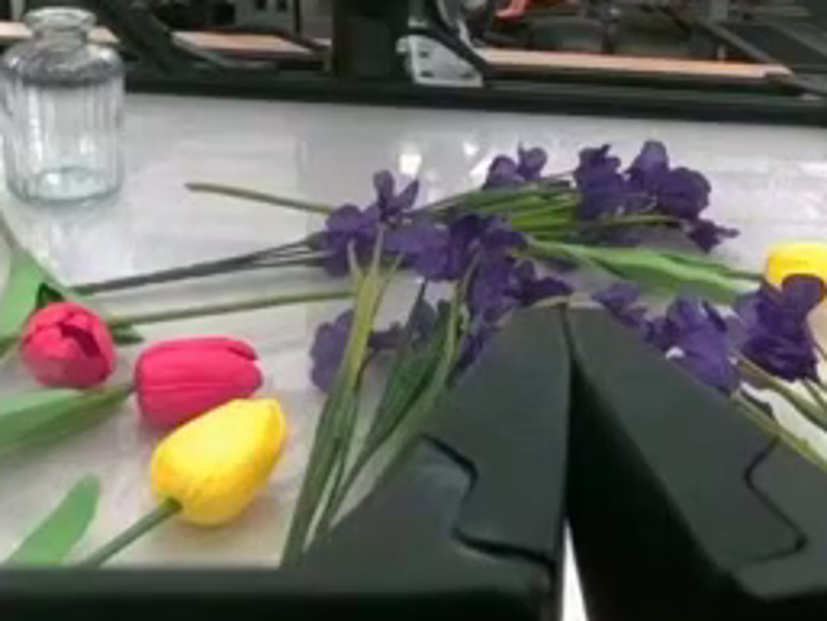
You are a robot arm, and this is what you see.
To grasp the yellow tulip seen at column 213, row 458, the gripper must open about 0.031 meters.
